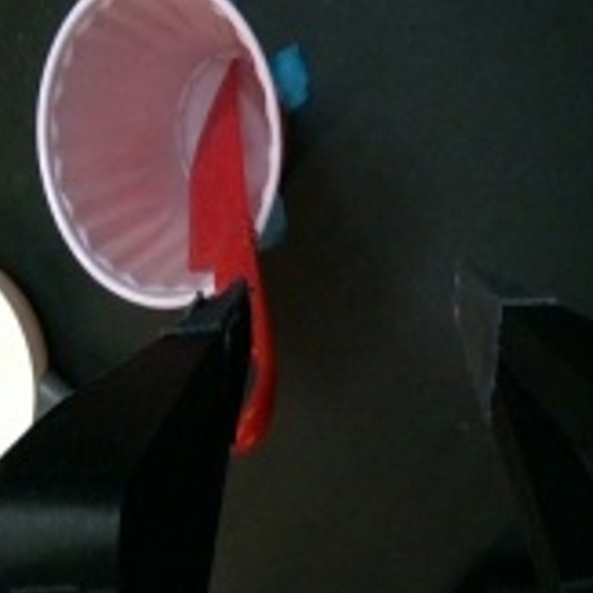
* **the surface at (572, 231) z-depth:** 287 mm
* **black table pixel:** (551, 23)
